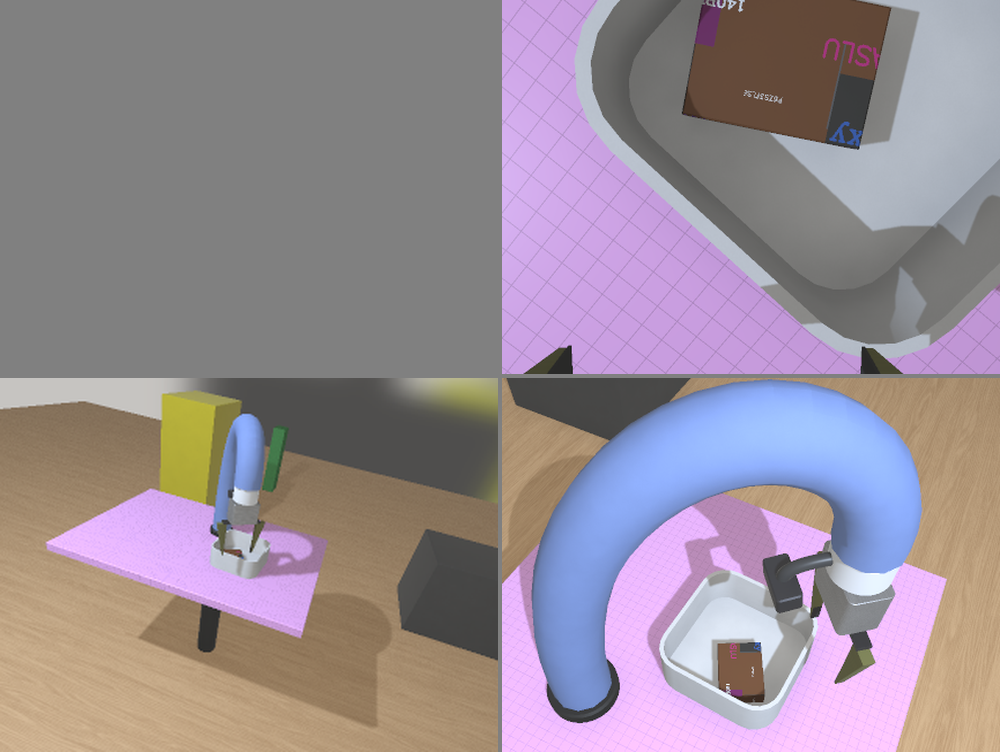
- Check which of the bin at 934,128 and the box at 784,60 is farther from the camera.
- The bin is further away.
- The spot at pixel 829,43 — depth?
- Depth: 20.6 cm.
- Range to the spot at pixel 955,43?
- Around 23.3 cm.
- Find the depth of the spot at pixel 691,250.
- It's roughly 24.3 cm from the lens.
- How far does the spot at pixel 552,62 lie from the point of view of this shot?
- It's 23.0 cm away.
- The spot at pixel 926,217: less than 48 cm from camera? True or false?
- true
- distance camera the spot at pixel 892,50
- Its depth is about 23.3 cm.
